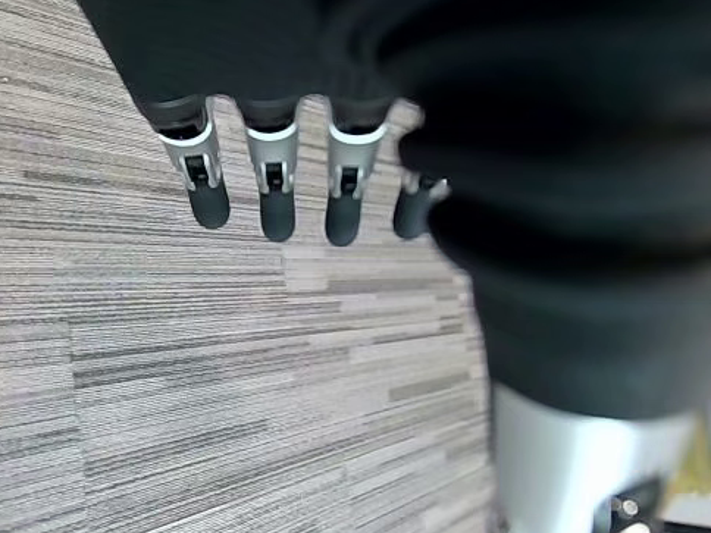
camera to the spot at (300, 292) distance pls 81 centimeters.
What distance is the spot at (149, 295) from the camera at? 62 centimeters.
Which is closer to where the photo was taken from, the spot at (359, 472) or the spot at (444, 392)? The spot at (359, 472).
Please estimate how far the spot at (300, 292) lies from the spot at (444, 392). 46 centimeters.
